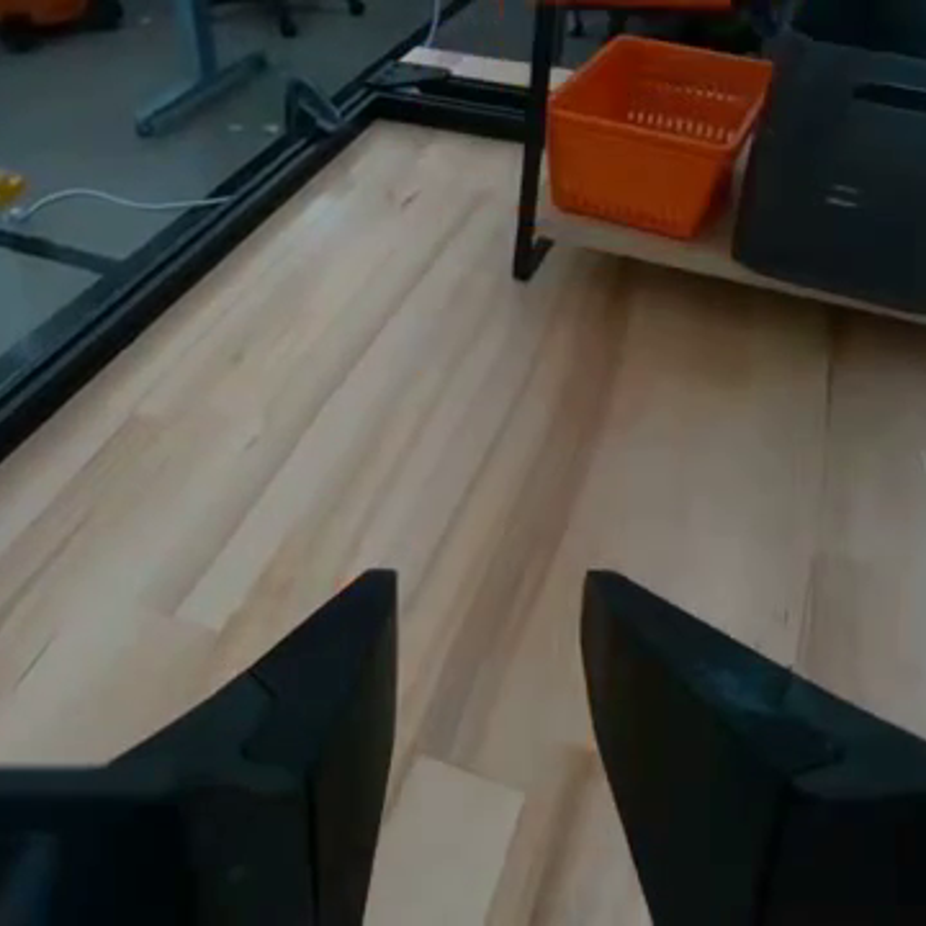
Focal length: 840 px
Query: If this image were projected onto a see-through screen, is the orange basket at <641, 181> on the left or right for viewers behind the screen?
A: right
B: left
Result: B
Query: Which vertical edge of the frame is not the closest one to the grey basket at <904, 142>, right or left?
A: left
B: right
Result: A
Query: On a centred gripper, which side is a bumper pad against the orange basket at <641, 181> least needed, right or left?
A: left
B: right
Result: A
